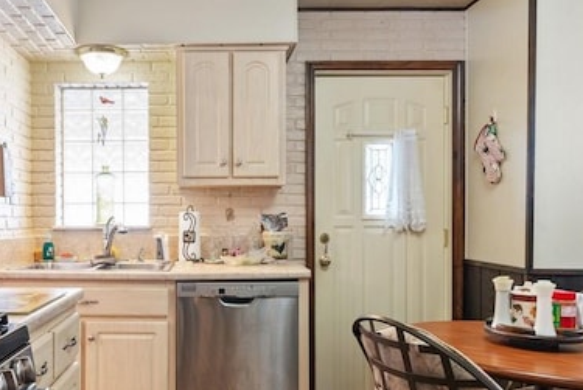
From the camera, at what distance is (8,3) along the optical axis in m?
2.35

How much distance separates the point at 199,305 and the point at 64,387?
1.06 m

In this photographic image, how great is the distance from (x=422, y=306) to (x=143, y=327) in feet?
5.87

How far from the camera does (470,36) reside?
356cm

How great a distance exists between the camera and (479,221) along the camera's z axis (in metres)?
3.34

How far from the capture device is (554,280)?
2895 millimetres

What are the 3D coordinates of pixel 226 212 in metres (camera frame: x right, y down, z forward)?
(-0.41, 0.11, 3.30)

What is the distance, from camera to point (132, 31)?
2979 millimetres

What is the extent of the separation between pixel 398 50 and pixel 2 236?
2.61 meters

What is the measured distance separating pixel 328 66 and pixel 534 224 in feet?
4.85

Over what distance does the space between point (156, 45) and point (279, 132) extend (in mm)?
858

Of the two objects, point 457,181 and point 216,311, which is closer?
point 216,311

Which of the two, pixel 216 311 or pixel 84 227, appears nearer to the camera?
pixel 216 311

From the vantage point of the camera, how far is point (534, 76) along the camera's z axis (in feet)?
9.56

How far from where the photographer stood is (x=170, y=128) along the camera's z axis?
3301mm

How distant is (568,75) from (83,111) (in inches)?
106

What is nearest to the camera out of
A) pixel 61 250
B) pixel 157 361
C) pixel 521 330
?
pixel 521 330

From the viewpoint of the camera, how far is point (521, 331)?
1872 millimetres

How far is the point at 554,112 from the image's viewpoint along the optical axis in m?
2.91

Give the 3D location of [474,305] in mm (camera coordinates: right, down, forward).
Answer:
(1075, 666, 3329)

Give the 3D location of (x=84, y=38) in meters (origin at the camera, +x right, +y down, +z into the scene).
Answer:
(-1.17, -0.89, 2.94)

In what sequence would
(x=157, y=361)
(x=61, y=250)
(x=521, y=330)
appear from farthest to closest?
(x=61, y=250) → (x=157, y=361) → (x=521, y=330)

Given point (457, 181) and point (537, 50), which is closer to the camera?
point (537, 50)
